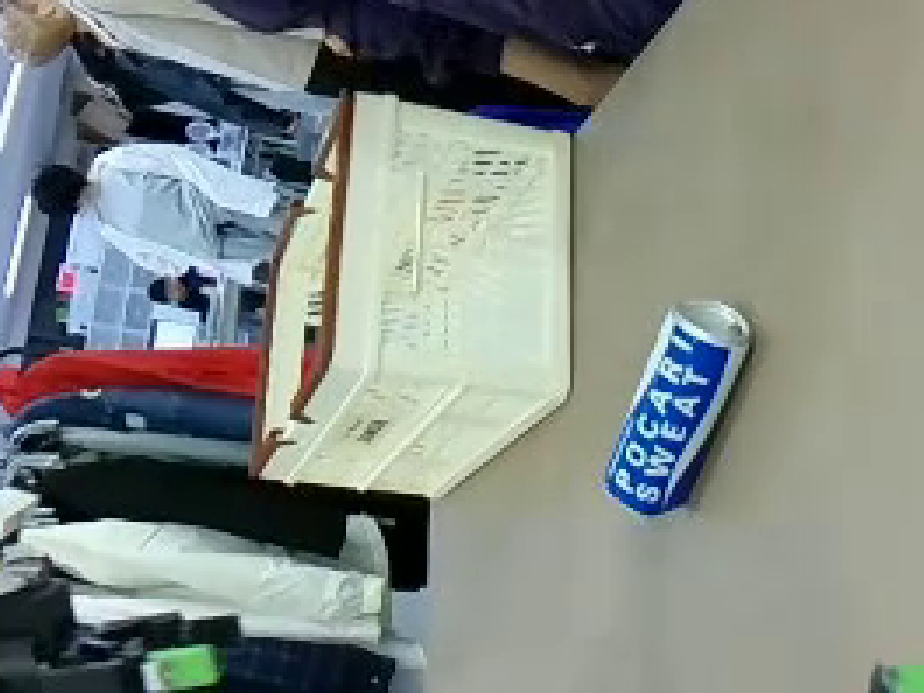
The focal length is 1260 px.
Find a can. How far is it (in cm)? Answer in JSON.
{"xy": [698, 351], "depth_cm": 73.5}
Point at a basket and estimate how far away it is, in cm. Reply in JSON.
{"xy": [418, 316], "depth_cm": 99.0}
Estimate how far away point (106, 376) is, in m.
2.325
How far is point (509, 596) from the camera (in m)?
1.089
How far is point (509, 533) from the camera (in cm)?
111.4
